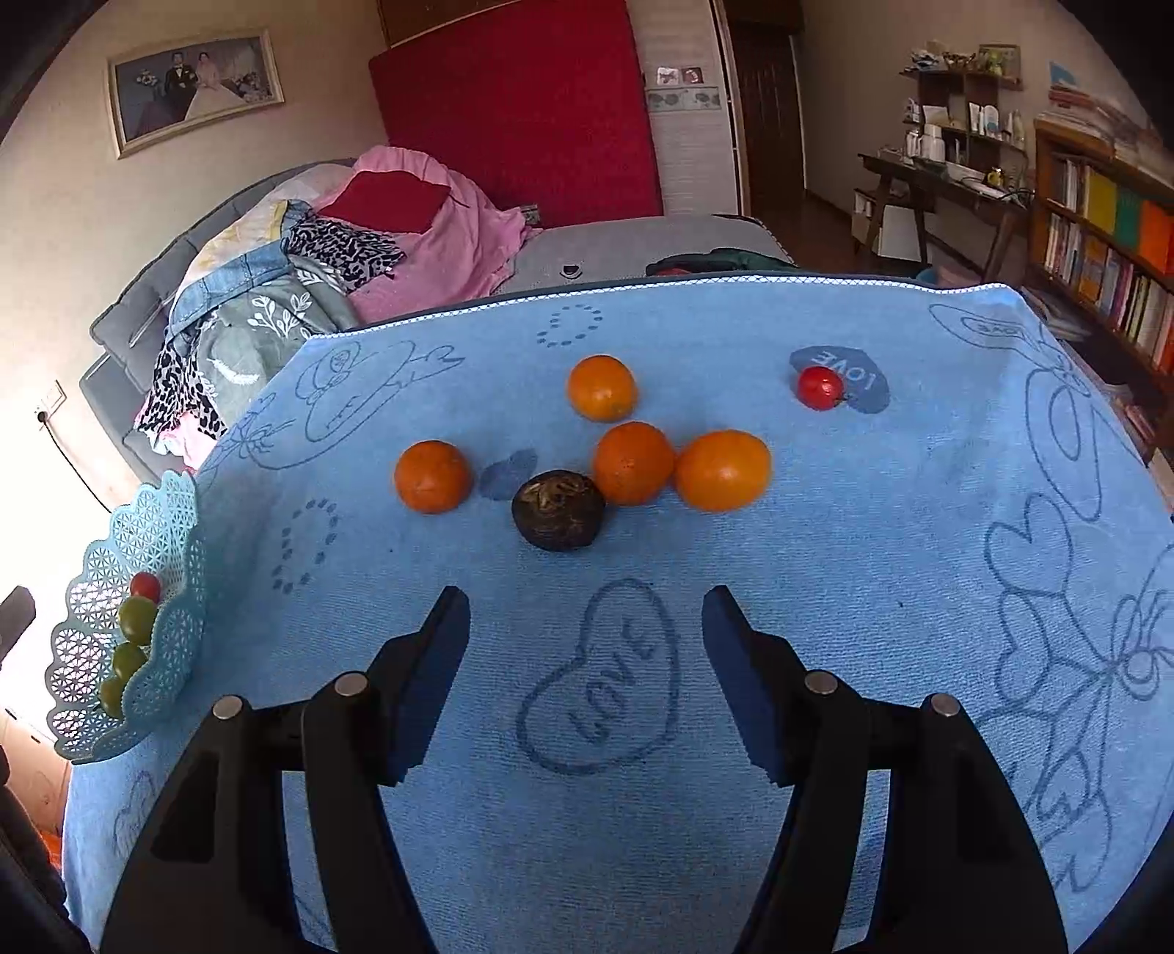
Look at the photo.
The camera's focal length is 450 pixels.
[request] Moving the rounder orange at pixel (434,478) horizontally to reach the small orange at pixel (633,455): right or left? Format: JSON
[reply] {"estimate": "right"}
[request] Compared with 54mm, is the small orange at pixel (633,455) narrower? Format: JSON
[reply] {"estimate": true}
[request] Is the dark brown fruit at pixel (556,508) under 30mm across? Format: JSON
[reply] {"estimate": false}
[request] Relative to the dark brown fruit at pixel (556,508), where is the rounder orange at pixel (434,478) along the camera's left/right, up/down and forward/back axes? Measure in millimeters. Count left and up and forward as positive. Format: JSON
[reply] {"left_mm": 61, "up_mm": 13, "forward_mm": 19}
